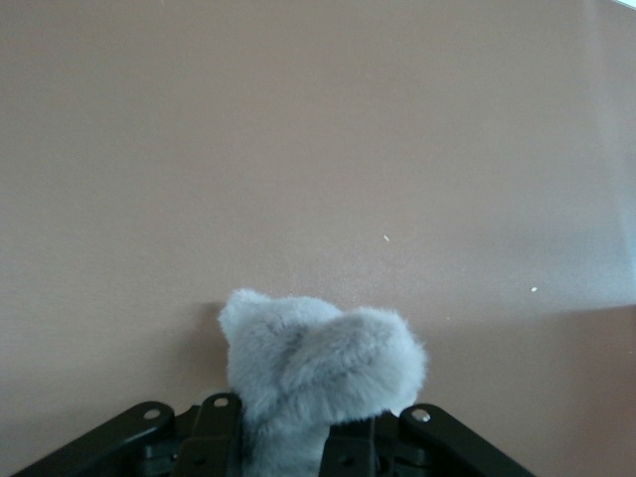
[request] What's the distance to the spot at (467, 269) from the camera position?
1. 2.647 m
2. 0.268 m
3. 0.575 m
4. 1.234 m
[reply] 2.
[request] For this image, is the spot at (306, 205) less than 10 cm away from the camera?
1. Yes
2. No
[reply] 2.
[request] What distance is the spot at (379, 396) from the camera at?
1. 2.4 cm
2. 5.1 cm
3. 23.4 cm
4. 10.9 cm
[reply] 4.
